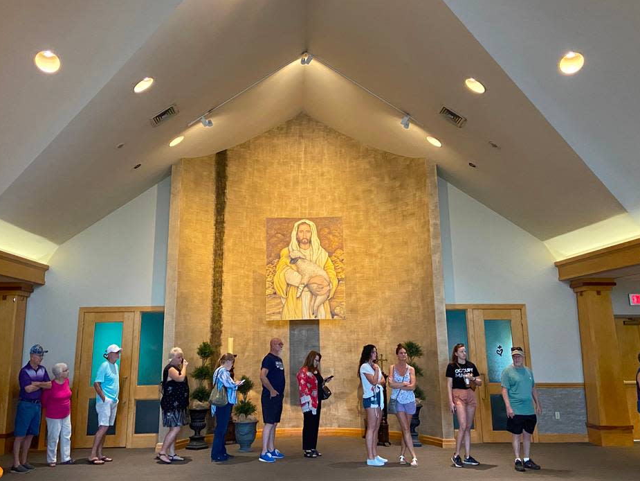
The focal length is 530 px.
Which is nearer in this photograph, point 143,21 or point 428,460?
point 143,21

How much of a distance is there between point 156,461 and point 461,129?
563cm

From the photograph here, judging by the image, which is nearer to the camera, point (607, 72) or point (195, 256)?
point (607, 72)

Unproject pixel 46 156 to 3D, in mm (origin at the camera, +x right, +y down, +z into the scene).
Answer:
(-2794, -859, 5318)

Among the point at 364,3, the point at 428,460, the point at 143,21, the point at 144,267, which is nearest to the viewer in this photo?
the point at 143,21

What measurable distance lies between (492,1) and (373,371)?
12.9 feet

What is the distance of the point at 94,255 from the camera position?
802 centimetres

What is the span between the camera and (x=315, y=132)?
31.7ft

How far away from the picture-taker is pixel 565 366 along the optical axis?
8.18 m

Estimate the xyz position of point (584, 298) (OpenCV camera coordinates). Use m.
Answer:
(3.98, 0.87, 8.18)

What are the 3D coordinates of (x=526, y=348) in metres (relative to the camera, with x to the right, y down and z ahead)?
(3.13, 1.63, 8.22)

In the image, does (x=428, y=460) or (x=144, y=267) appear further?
(x=144, y=267)

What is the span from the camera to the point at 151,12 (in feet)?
15.0

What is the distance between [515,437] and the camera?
19.9 feet

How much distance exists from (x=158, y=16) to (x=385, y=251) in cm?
552

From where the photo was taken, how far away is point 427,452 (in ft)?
23.3

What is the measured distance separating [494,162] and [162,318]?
5.23m

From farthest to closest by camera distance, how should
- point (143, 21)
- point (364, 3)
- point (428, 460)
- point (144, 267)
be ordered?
point (144, 267), point (428, 460), point (364, 3), point (143, 21)

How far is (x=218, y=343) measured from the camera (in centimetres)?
853

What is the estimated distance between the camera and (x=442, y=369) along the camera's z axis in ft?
25.3

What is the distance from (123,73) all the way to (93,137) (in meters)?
1.07

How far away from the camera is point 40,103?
475cm

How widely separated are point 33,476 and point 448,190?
692 cm
